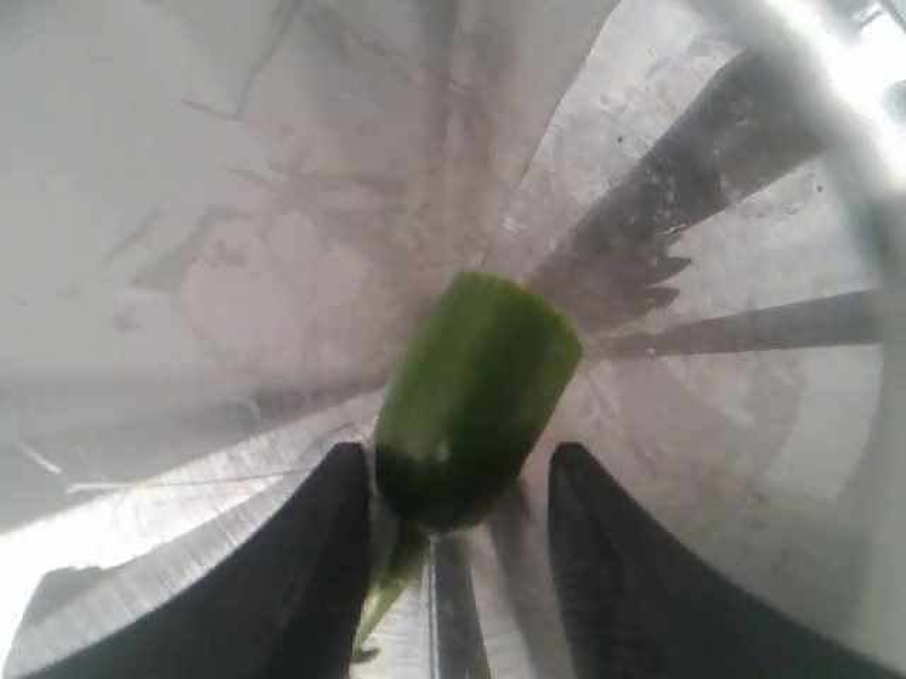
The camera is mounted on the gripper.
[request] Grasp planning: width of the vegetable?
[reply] I'd estimate 2.7 centimetres.
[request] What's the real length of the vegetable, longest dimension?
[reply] Approximately 4.4 centimetres.
